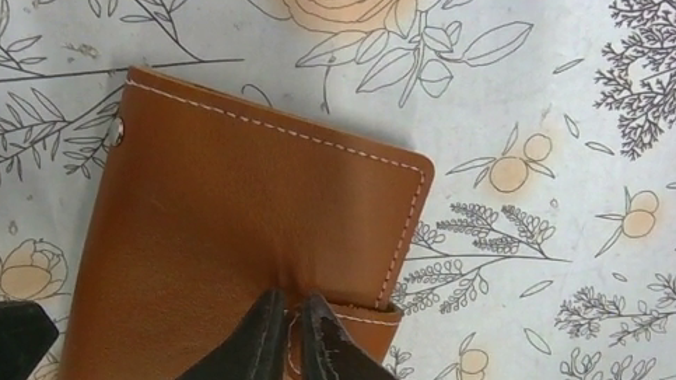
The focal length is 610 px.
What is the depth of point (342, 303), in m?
0.169
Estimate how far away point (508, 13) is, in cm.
15.9
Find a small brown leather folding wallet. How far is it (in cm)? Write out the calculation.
Location: (254, 201)
Opposite edges: (88, 230), (397, 310)
Apparent size = sqrt((397 - 88)**2 + (310 - 230)**2) = 319 px
Actual size ~ 8.9 cm
Distance from the camera = focal length * actual size / apparent size = 610 * 8.9 / 319 = 17.0 cm
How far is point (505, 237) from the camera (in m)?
0.180
